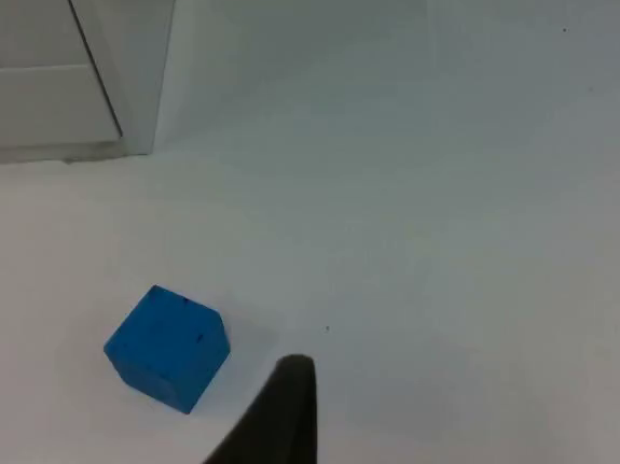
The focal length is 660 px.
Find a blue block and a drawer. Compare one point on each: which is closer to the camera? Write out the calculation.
Blue block: pixel (168, 348), depth ≈ 38.1 cm
Drawer: pixel (51, 106), depth ≈ 49.7 cm
Compare the depths: 38.1 < 49.7
Answer: blue block
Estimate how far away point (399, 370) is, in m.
0.422
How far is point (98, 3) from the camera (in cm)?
45.2
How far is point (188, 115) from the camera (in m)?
0.582
